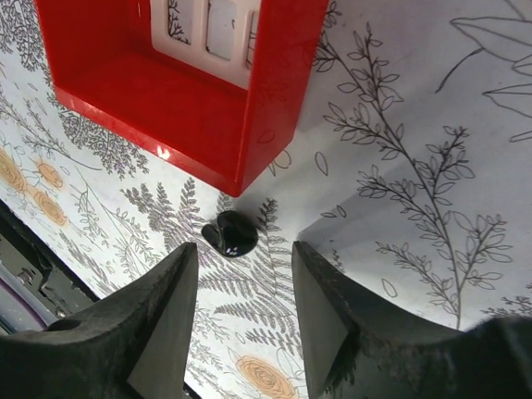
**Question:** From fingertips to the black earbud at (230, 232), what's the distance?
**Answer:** Around 0.9 cm

